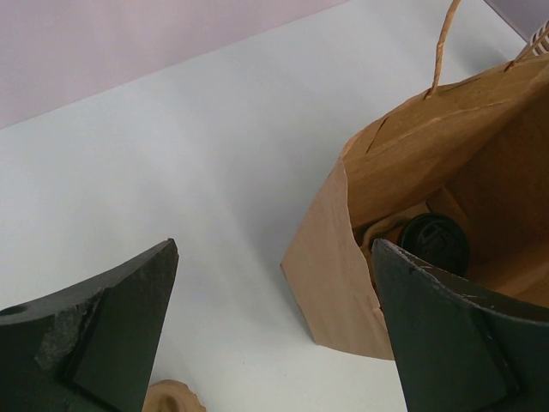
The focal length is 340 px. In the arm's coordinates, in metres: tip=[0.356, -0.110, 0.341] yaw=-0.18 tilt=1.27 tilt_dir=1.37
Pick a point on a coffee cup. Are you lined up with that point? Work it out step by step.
Coffee cup: pixel (437, 243)
Going straight down, the gripper lands at: (261, 313)
Error right in the picture ≈ 0.198 m
Error up in the picture ≈ 0.064 m
Picture right, in the arm's axes = (cos(yaw), sin(yaw)) = (cos(-0.18), sin(-0.18)) = (0.984, -0.179)
Picture up, in the arm's axes = (-sin(yaw), cos(yaw)) = (0.179, 0.984)
Move = error right × picture right + error up × picture up = 0.198 × (0.984, -0.179) + 0.064 × (0.179, 0.984) = (0.206, 0.028) m
Target = tip + move = (0.356, -0.110) + (0.206, 0.028) = (0.562, -0.082) m
Distance to move = √(0.206² + 0.028²) = 0.208 m
Lined up (within 0.02 m)? 0.208 ≥ 0.02, so no
